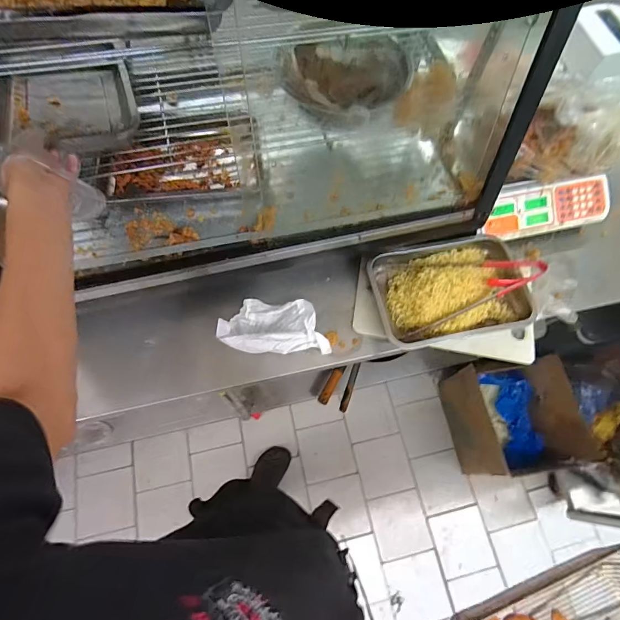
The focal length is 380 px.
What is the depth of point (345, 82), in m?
0.643
